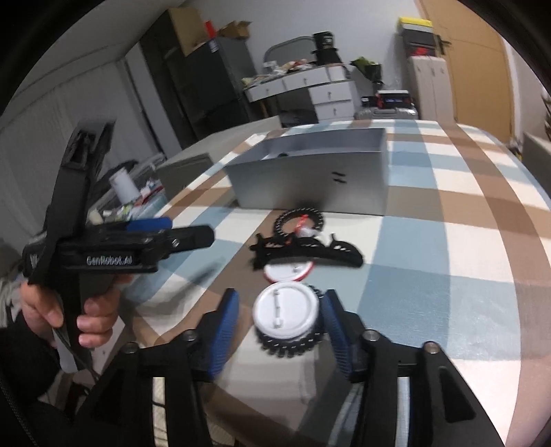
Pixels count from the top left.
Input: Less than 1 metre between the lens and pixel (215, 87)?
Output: no
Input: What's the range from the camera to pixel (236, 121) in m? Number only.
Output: 1.9
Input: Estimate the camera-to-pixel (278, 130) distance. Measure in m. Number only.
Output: 0.6
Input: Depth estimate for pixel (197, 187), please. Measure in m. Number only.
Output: 0.4
